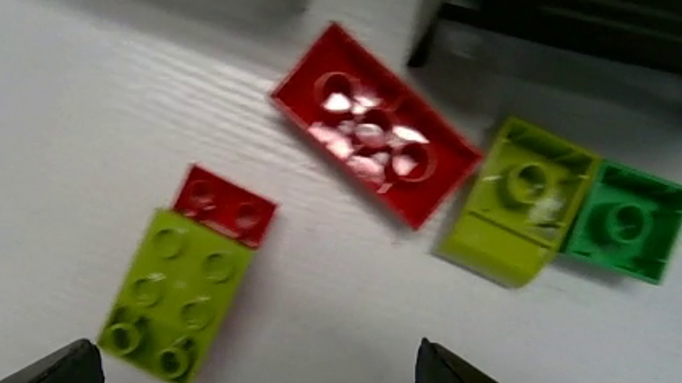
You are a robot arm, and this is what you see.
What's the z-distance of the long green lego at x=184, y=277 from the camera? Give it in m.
0.187
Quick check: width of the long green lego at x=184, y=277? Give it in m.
0.031
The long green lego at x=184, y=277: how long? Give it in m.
0.047
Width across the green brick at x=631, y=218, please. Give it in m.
0.031
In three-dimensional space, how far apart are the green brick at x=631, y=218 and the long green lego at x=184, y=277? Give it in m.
0.142
